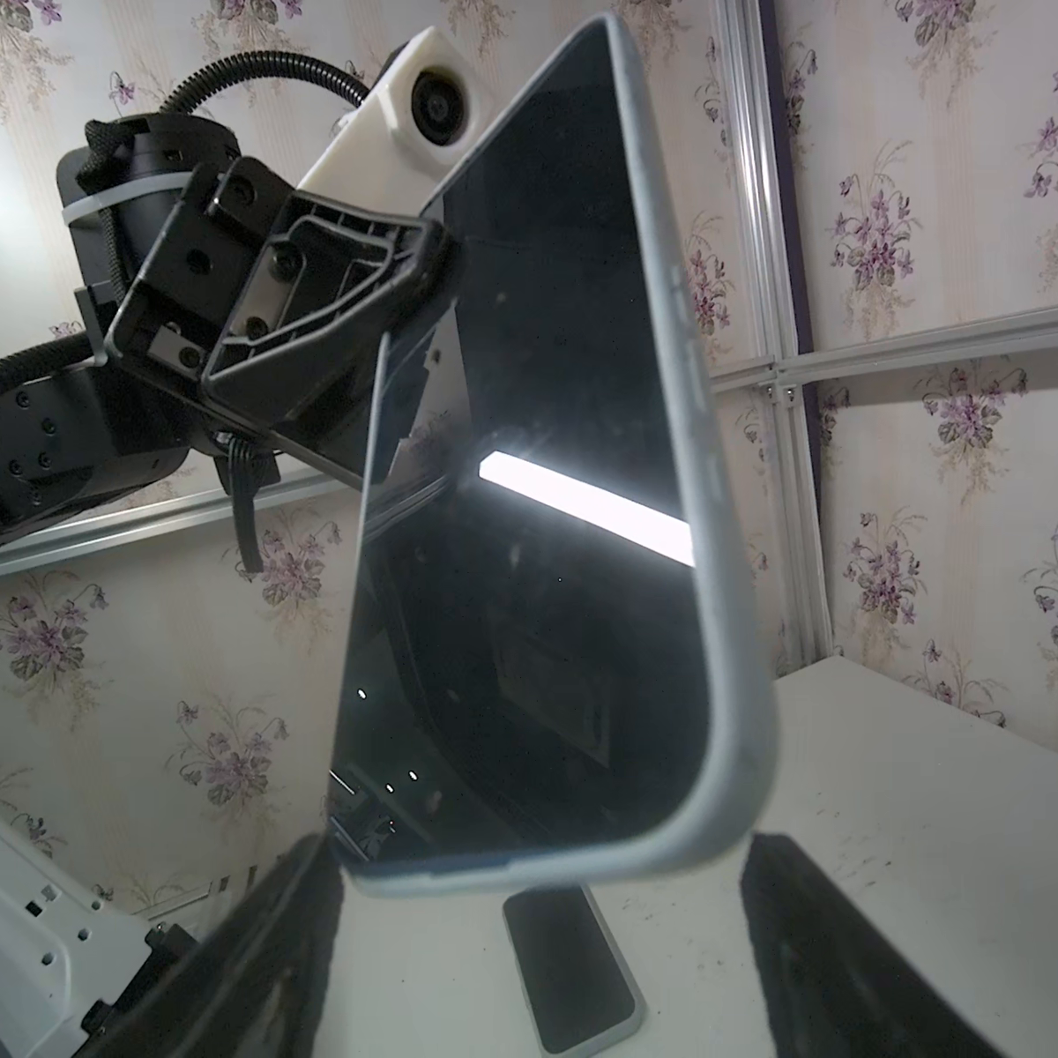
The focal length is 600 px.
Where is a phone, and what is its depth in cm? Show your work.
Pixel: (575, 975)
Edge pixels: (523, 984), (620, 954)
Span in the image = √((620 − 523)² + (984 − 954)²) = 102 px
Physical span ≈ 7.7 cm
Depth = focal length × physical span ÷ span in the image = 600 × 7.7 ÷ 102 = 45.3 cm
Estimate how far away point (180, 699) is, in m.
0.64
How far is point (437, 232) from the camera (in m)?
0.14
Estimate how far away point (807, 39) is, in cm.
73.0
